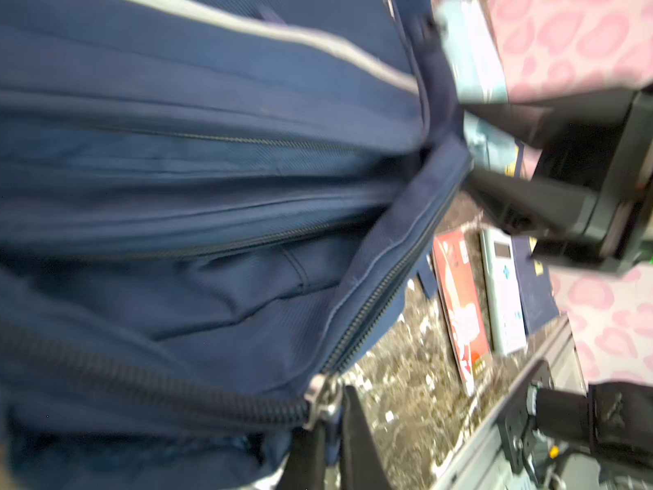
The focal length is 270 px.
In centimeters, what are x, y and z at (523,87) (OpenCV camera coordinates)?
(46.0, -34.3, 62.7)

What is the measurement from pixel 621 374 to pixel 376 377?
2.190 feet

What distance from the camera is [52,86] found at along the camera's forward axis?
0.246 ft

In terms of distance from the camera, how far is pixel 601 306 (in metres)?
0.570

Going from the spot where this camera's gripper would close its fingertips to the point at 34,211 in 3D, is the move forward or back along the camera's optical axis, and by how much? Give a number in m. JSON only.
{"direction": "back", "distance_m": 0.017}

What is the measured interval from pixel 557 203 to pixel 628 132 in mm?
44

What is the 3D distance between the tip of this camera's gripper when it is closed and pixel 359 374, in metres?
0.144

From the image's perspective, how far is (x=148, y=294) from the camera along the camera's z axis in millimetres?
93

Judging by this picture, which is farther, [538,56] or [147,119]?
[538,56]

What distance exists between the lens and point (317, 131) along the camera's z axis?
11.4 centimetres

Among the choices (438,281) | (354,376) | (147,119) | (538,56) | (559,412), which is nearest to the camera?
(147,119)

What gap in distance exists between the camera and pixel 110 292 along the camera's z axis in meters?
0.089

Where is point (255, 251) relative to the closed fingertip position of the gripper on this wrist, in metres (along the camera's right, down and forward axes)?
(-0.030, -0.048, 0.019)

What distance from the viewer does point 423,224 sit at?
0.121m

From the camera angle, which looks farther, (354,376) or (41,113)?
(354,376)

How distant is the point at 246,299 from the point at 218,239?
2.5 cm

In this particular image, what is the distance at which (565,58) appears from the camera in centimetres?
56.8

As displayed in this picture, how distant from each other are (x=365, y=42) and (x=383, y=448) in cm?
27.8

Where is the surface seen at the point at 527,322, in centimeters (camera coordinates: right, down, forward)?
(32.6, 11.7, 43.8)

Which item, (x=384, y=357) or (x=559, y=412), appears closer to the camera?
(x=384, y=357)

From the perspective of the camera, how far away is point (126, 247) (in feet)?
0.284

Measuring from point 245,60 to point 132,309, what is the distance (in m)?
0.092

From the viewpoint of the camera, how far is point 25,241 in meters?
0.076

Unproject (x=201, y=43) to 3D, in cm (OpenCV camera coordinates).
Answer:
(-4.3, -6.6, 9.6)

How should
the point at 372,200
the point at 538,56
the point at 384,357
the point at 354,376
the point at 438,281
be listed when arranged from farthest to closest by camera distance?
the point at 538,56 → the point at 438,281 → the point at 384,357 → the point at 354,376 → the point at 372,200

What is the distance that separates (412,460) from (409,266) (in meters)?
0.221

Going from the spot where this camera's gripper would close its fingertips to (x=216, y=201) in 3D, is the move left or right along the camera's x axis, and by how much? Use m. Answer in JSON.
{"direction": "left", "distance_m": 0.040}
